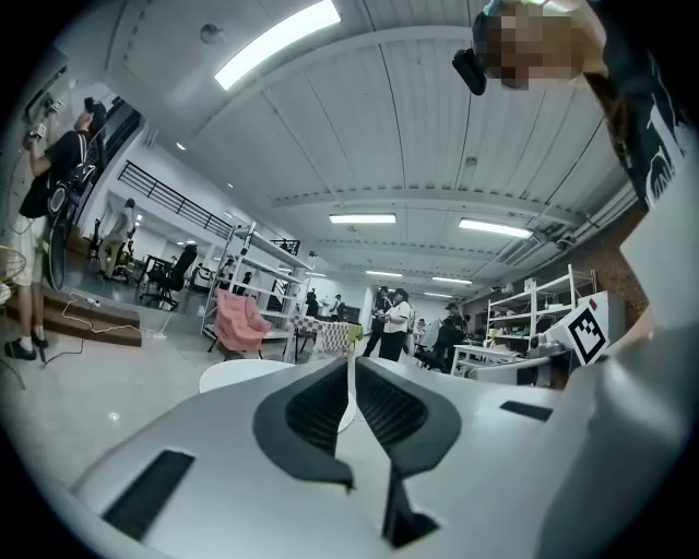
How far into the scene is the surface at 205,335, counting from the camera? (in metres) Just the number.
2.076
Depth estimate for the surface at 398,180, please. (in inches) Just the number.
82.6
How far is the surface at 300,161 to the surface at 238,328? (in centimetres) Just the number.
248.9
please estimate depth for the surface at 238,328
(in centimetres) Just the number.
189.7
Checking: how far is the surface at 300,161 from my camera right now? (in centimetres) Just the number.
203.6
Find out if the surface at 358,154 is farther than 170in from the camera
No.
